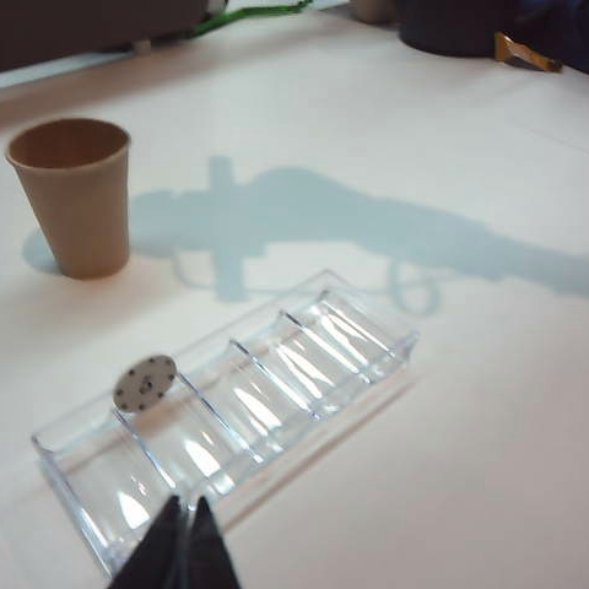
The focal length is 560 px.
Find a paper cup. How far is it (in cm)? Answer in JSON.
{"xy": [73, 198], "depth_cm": 33.7}
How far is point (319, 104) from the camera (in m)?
0.611
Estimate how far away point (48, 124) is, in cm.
36.9
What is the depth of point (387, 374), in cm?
32.8
